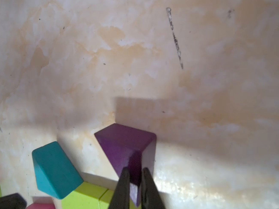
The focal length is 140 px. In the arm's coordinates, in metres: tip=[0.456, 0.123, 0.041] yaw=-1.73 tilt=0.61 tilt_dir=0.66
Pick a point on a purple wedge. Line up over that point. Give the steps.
Purple wedge: at (122, 144)
Where the gripper would land: (132, 177)
Error right in the image: about -0.007 m
Error up in the image: about 0.019 m
Image right, in the arm's axes = (cos(yaw), sin(yaw)) = (cos(-1.73), sin(-1.73)) = (-0.159, -0.987)
Image up, in the arm's axes = (-sin(yaw), cos(yaw)) = (0.987, -0.159)
Move = error right * image right + error up * image up = -0.007 * (-0.159, -0.987) + 0.019 * (0.987, -0.159) = (0.020, 0.004) m
Goal = tip + move = (0.456, 0.123) + (0.020, 0.004) = (0.476, 0.127) m
Length of the move = sqrt(0.020^2 + 0.004^2) = 0.02040 m
Lined up to begin with (within 0.02 m)? 0.02040 >= 0.02, so no
